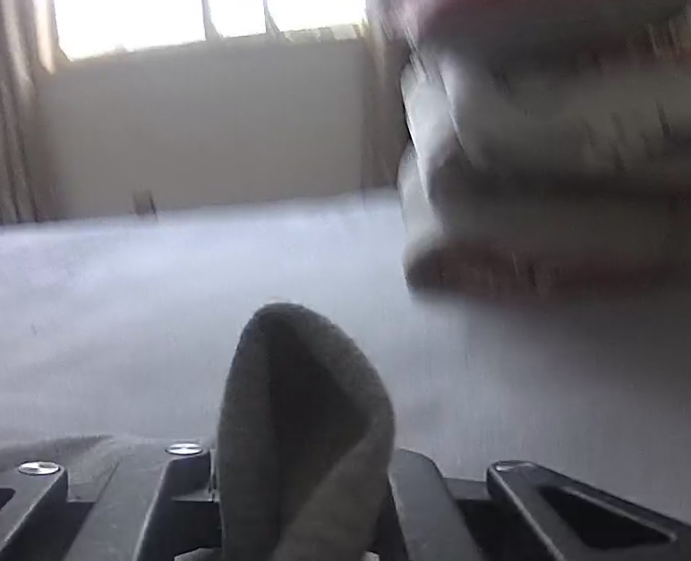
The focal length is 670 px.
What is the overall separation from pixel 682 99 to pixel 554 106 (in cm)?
17.0

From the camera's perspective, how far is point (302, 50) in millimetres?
2406

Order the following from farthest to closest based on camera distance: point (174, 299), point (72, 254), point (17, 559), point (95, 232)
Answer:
point (95, 232) > point (72, 254) > point (174, 299) > point (17, 559)

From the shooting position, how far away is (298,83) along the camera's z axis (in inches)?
95.91

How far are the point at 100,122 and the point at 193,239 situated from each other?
1.447 meters

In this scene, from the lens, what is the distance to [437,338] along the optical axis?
708 mm

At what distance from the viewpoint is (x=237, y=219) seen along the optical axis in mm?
1437

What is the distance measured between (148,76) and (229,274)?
1.694 m

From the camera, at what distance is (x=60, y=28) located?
2438 millimetres

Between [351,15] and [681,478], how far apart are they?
2369 millimetres

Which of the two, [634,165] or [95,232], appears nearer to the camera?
[634,165]

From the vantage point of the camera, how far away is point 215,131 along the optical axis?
8.143 ft

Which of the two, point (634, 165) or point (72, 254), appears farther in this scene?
point (72, 254)

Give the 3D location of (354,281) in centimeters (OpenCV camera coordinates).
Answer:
(1.3, 0.1, 93.4)

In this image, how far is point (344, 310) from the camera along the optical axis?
82.7 centimetres

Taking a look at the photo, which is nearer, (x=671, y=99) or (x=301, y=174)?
(x=671, y=99)

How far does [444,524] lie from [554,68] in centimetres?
76.9

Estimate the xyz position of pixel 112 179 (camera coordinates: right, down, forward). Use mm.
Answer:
(-928, -404, 2519)

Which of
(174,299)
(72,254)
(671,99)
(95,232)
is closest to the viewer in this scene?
(671,99)

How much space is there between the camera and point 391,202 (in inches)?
56.15

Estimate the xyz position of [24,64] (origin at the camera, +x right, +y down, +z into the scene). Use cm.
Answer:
(-126.7, -86.2, 232.7)

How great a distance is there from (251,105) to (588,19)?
6.267ft

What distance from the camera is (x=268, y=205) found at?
100.58 inches
